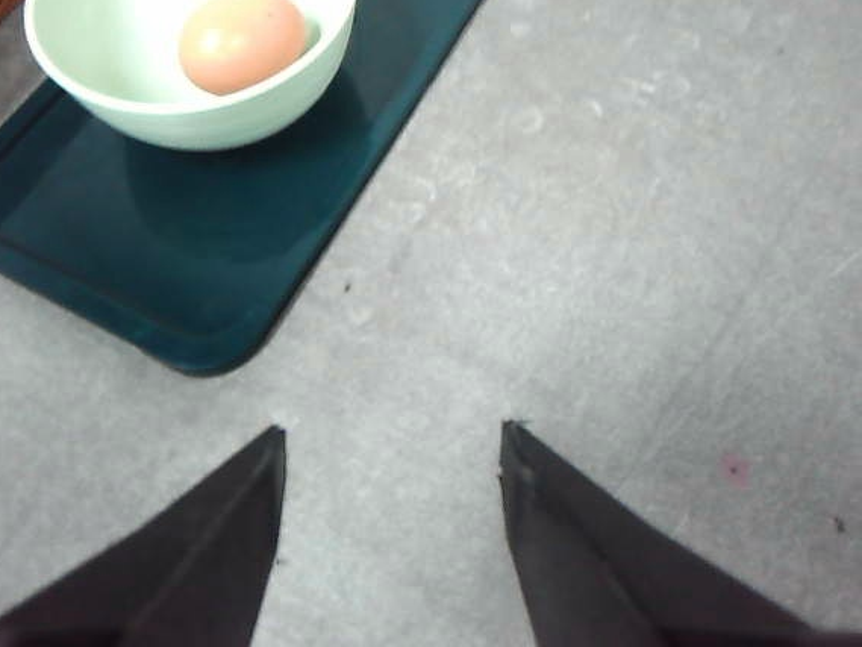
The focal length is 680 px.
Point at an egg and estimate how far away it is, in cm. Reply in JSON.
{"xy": [244, 34], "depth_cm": 29.1}
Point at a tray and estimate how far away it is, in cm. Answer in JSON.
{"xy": [184, 252], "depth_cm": 28.7}
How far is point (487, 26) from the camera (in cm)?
34.3
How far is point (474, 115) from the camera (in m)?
0.318
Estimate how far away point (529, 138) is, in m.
0.311
